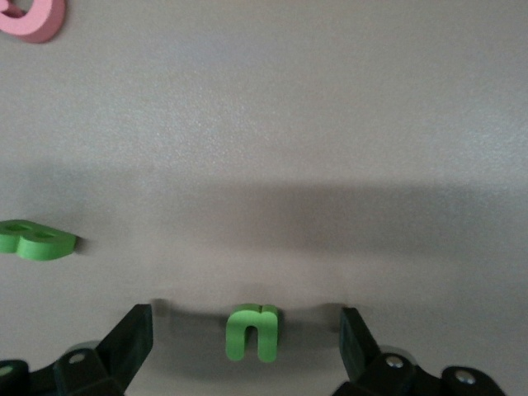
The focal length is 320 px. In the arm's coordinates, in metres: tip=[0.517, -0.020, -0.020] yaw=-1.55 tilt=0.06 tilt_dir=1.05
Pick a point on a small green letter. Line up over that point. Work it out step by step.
Small green letter: pixel (248, 315)
Where the gripper would land: (246, 322)
Gap right in the image ~ 0.003 m
Gap up in the image ~ 0.012 m
Image right, in the arm's axes = (cos(yaw), sin(yaw)) = (cos(-1.55), sin(-1.55)) = (0.021, -1.000)
Image up, in the arm's axes = (-sin(yaw), cos(yaw)) = (1.000, 0.021)
Move = gap right * image right + gap up * image up = 0.003 * (0.021, -1.000) + 0.012 * (1.000, 0.021) = (0.012, -0.003) m
Target = tip + move = (0.517, -0.020) + (0.012, -0.003) = (0.529, -0.023) m
Length of the move = sqrt(0.012**2 + (-0.003)**2) = 0.012 m
Lined up before the move (within 0.02 m)? 0.012 < 0.02, so yes
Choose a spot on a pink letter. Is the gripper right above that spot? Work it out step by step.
Pink letter: pixel (37, 25)
Where the gripper would land: (246, 322)
Gap right in the image ~ -0.084 m
Gap up in the image ~ 0.141 m
Image right, in the arm's axes = (cos(yaw), sin(yaw)) = (cos(-1.55), sin(-1.55)) = (0.021, -1.000)
Image up, in the arm's axes = (-sin(yaw), cos(yaw)) = (1.000, 0.021)
Move = gap right * image right + gap up * image up = -0.084 * (0.021, -1.000) + 0.141 * (1.000, 0.021) = (0.139, 0.087) m
Target = tip + move = (0.517, -0.020) + (0.139, 0.087) = (0.656, 0.067) m
Length of the move = sqrt(0.139**2 + 0.087**2) = 0.164 m
Lined up (within 0.02 m)? 0.164 >= 0.02, so no
